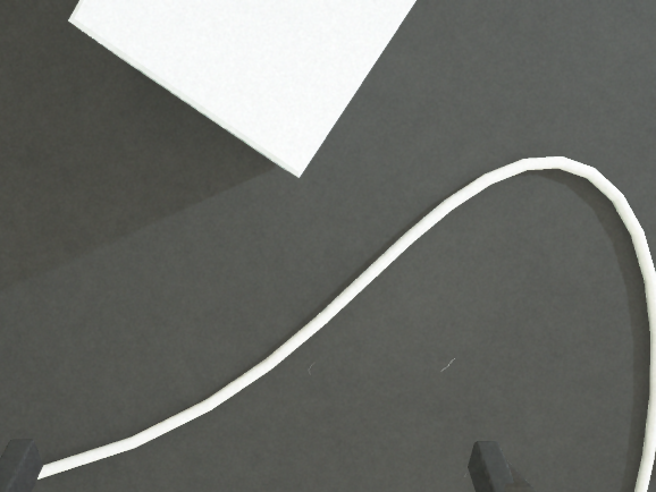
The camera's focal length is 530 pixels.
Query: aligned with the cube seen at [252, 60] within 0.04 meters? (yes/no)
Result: No.
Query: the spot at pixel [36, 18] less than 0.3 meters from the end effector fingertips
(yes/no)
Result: Yes.
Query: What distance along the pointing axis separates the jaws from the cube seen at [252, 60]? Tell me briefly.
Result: Looks like 0.039 meters.
